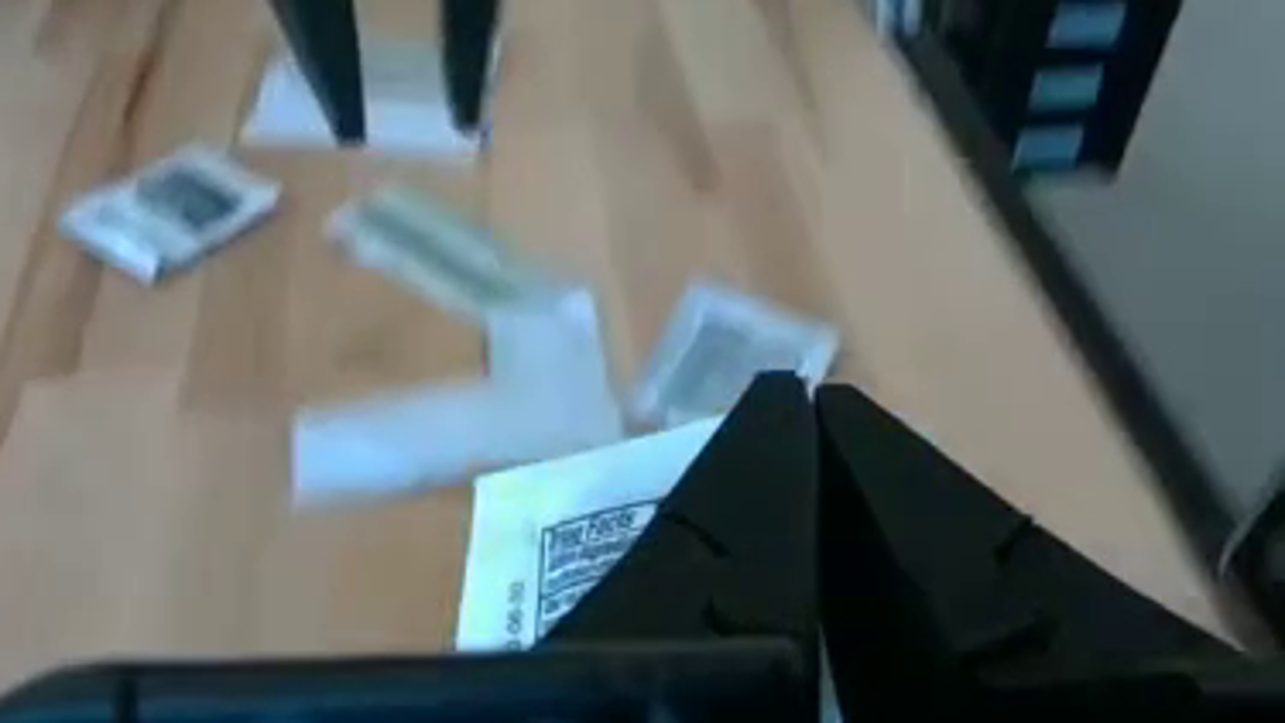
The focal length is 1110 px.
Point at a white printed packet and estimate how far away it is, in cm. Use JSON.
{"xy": [169, 214], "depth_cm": 37.8}
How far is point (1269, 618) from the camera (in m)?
0.27
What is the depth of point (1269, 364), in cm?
153.5
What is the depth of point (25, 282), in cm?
35.1
